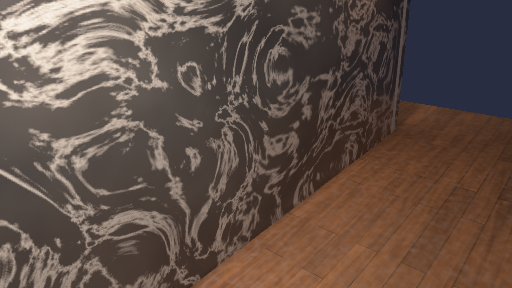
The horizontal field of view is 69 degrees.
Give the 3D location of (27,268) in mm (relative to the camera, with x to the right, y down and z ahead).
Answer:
(-721, 393, 1172)

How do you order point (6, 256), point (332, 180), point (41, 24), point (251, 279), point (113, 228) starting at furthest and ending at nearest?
point (332, 180) → point (251, 279) → point (113, 228) → point (6, 256) → point (41, 24)

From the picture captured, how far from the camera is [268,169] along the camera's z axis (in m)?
2.019

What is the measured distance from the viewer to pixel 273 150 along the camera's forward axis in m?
2.012

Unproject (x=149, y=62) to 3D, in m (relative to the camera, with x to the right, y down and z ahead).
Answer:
(-0.379, -0.290, 1.321)

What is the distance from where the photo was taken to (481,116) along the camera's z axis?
351.9 centimetres

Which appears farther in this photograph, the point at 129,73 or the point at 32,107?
the point at 129,73

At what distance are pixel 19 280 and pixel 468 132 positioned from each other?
332.8 cm

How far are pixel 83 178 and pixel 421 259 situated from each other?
1.600 meters

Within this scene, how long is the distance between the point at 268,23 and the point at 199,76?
471mm

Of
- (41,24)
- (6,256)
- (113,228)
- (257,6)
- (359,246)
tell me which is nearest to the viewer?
(41,24)

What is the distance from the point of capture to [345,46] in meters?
2.322

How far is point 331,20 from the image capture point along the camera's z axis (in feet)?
6.999

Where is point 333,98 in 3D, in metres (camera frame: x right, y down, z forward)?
(0.493, -0.290, 2.365)

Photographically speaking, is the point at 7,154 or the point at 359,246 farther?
the point at 359,246

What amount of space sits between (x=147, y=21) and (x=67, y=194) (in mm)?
637

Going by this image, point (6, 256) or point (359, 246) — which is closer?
point (6, 256)

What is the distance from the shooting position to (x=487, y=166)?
8.719ft

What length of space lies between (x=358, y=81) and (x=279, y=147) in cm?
90.1

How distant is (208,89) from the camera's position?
5.114 ft

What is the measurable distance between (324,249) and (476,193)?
3.726 feet

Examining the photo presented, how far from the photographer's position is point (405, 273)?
1777mm

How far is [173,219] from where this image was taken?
5.203ft
